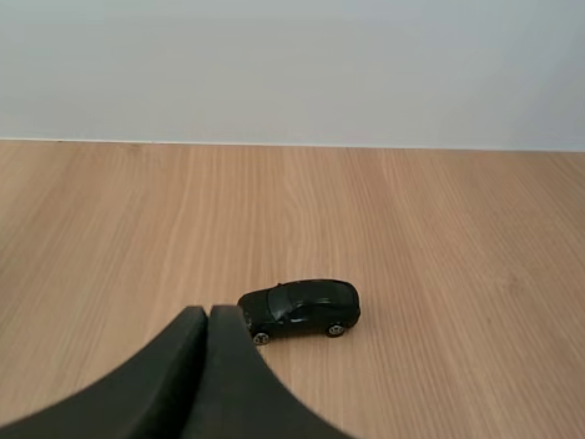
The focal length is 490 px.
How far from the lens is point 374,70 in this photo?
1.272ft

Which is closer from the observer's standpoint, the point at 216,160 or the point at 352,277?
the point at 352,277

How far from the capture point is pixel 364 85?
395mm

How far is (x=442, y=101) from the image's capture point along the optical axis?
0.408 meters

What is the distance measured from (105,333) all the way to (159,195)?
0.424ft

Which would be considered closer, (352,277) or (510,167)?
(352,277)

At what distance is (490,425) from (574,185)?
24.6 centimetres

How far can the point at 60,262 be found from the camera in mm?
303

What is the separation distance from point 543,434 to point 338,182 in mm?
216

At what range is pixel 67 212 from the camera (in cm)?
34.2

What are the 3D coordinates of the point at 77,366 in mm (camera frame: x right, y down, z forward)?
(-111, 76, 246)

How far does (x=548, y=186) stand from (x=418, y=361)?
21.8 cm

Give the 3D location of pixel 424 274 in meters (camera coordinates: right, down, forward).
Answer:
(0.083, 0.035, 0.312)

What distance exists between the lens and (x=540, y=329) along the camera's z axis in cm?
28.2

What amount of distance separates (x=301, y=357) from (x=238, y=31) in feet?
0.800

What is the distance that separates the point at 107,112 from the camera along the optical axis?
40.0cm

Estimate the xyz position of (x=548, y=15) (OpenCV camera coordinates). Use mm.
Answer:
(195, -156, 368)

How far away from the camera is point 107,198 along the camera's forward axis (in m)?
0.358

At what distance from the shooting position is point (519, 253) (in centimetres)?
33.1

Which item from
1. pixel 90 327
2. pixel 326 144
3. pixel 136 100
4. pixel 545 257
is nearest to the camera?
pixel 90 327

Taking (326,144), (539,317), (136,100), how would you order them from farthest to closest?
(326,144) → (136,100) → (539,317)

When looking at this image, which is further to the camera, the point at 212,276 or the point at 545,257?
the point at 545,257

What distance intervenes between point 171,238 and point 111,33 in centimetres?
16.9
